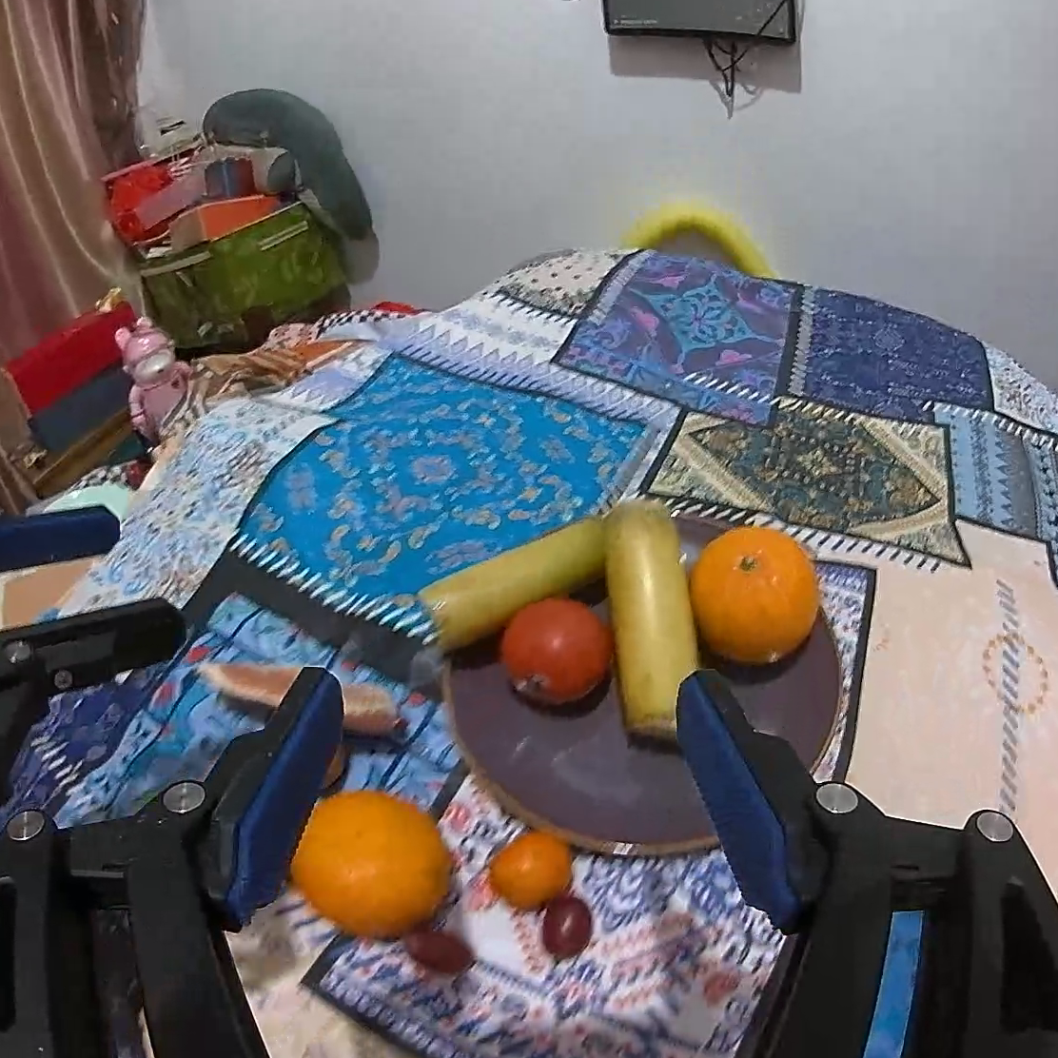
In the image, the dark plate at column 568, row 771 is, relative to the orange at column 372, row 856, on the right.
Horizontal move in the image needed to bring the orange at column 372, row 856 to the red tomato-like fruit at column 558, row 646: right.
Sliding the orange at column 372, row 856 over to the red tomato-like fruit at column 558, row 646 would move it in the image in this vertical direction: up.
